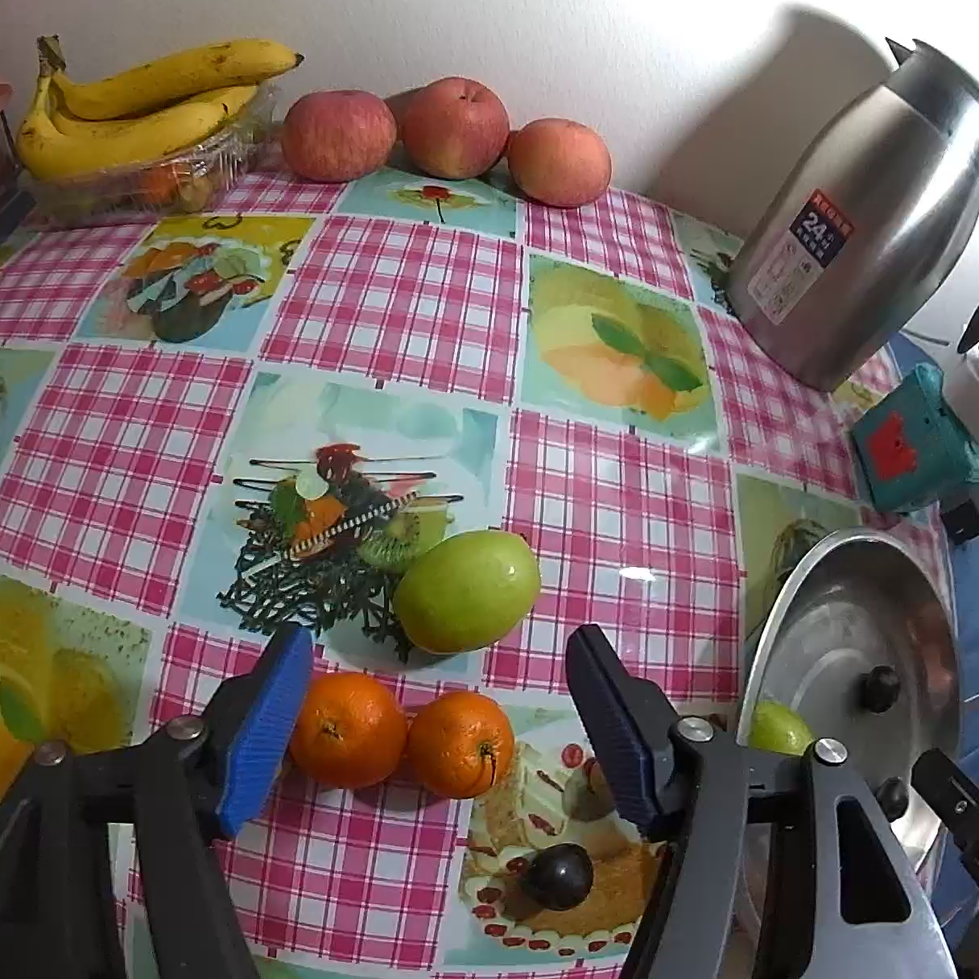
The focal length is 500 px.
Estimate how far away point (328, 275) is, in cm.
24.5
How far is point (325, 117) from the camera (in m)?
0.241
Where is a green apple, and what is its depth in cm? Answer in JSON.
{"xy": [467, 591], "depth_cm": 15.5}
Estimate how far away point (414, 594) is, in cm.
15.8
